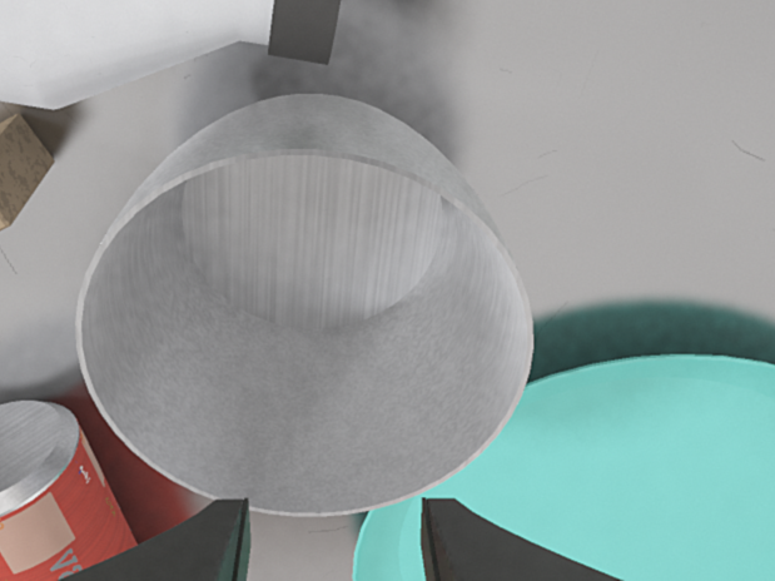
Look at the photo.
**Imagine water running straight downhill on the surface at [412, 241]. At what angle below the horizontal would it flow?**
0°

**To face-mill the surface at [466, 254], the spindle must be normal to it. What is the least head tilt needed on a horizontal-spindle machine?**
16°

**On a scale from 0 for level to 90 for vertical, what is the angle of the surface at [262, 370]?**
75°

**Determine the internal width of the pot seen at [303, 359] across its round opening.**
9.9 cm

